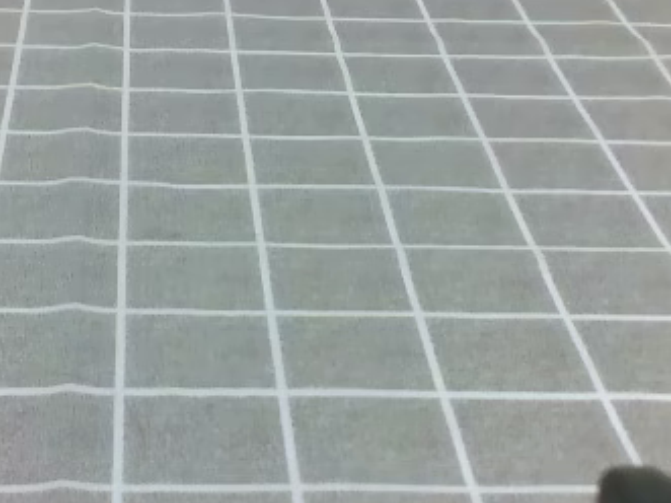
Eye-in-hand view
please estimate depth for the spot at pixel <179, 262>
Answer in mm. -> 393 mm
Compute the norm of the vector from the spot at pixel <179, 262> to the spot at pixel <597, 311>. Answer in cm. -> 13.2 cm
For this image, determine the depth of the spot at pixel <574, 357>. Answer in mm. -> 379 mm
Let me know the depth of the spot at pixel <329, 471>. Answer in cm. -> 32.4 cm
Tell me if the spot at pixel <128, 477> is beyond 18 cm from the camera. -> yes
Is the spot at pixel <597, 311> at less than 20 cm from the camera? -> no
